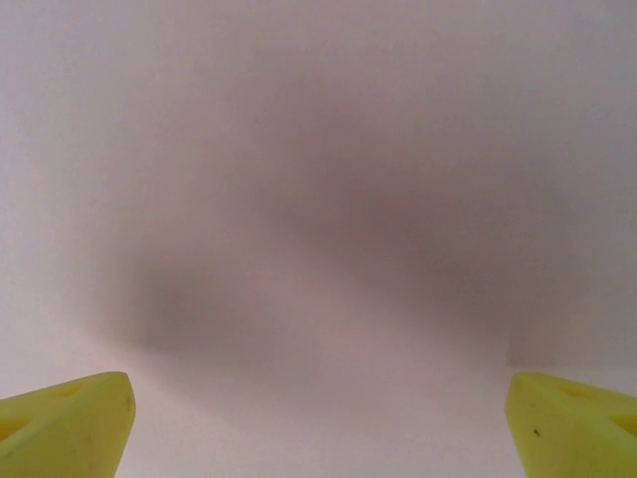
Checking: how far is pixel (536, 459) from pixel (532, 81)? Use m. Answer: Around 0.079 m.
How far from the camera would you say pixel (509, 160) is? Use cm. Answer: The camera is 8.4 cm from pixel (509, 160).
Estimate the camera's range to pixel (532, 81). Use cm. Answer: That's 7.9 cm.
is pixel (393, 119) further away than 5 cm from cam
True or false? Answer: True
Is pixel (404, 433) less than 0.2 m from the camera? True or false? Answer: True
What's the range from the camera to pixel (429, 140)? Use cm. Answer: I'd say 8.3 cm.
